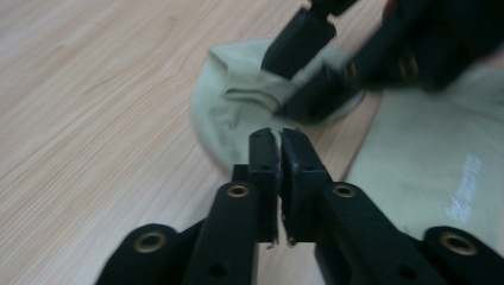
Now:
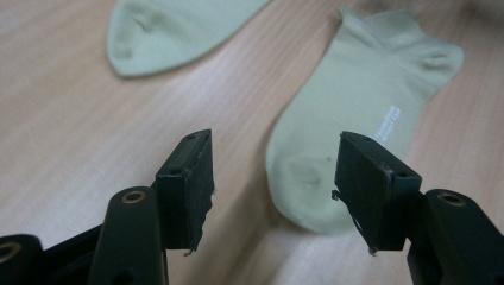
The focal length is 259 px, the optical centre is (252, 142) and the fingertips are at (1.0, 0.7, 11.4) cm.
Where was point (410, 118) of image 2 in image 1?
[494, 168]
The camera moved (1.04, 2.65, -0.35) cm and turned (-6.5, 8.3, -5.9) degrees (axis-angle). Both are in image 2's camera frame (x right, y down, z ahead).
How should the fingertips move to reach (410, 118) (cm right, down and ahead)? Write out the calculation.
Same point in image 1: (494, 168)
Lens distortion: small
With the camera's turn undone = (494, 168) rotated by (6.5, -8.3, 5.9) degrees = (428, 157)
Parallax in y = 157 − 118 = 39 px
Pixels from centre = 157 − 142 = 15 px
Depth = (focal length × move down − pixels from centre × move ahead) / parallax = (259 × 2.65 − 15 × (-0.35)) / 39 = (686.35 − (-5.25)) / 39 = 691.6 / 39 = 17.7 cm
Right of the camera = (x − centre x) × depth / focal length = (410 − 252) × 17.7 / 259 = 10.8 cm
Down from the camera = (y − centre y) × depth / focal length = (118 − 142) × 17.7 / 259 = -1.6 cm
Offset = (right, down, depth) − fingertips = (10.8, -1.6, 17.7) − (1.0, 0.7, 11.4) = (9.8, -2.3, 6.3) cm
Between the fingers? no
